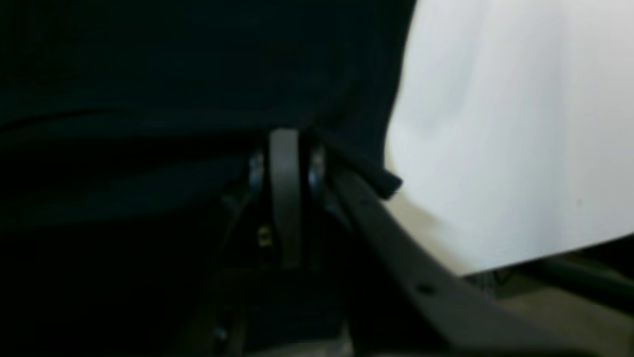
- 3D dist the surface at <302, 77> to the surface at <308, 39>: 0.020 m
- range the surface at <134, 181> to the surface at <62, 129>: 0.035 m
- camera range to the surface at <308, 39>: 0.163 m
